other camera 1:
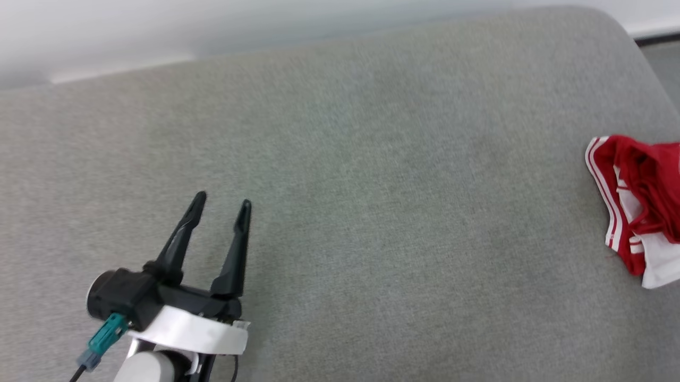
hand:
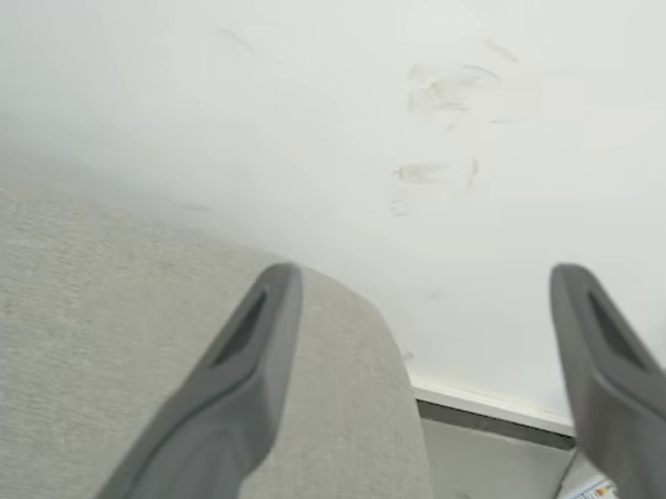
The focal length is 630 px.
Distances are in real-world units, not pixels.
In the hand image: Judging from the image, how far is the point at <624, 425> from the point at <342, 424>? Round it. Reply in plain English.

31 centimeters or so.

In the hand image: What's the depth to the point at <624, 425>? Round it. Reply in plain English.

Approximately 8 centimeters.

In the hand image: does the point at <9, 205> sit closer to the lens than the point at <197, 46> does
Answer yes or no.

Yes.

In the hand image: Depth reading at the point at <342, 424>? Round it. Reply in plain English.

Depth: 37 centimeters.

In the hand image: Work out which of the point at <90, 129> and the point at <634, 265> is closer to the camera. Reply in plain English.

Going with the point at <90, 129>.

